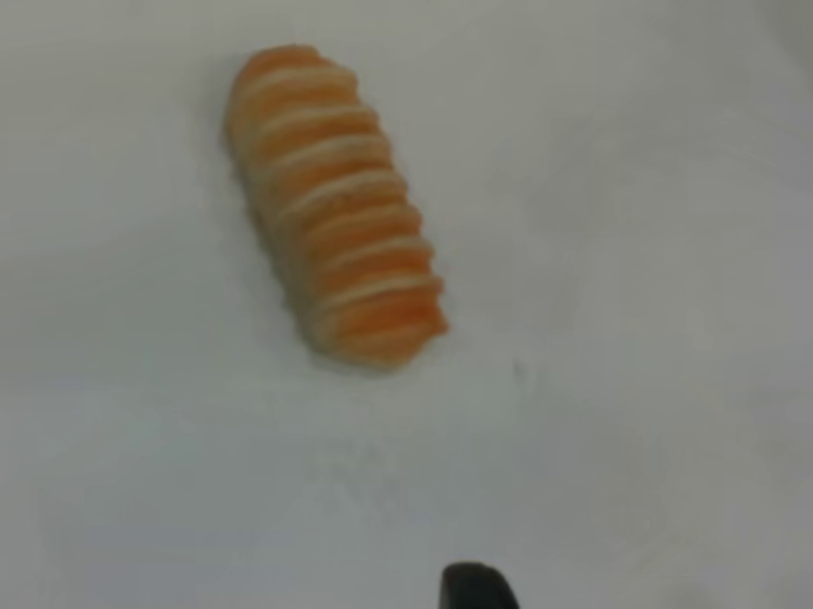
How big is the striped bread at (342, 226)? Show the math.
Actual size ≈ 14.8 cm
Edge pixels: (269, 50), (401, 366)
Size in the image = √((401 − 269)² + (366 − 50)²) = 342 px
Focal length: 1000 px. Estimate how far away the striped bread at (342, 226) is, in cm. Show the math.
Distance from the camera = focal length × actual size / size in the image = 1000 × 14.8 / 342 = 43.3 cm
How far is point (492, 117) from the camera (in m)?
0.475
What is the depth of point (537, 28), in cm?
49.3
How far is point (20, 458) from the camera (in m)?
0.401
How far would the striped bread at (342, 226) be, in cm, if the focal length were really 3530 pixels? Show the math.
Distance from the camera = focal length × actual size / size in the image = 3530 × 14.8 / 342 = 152.8 cm
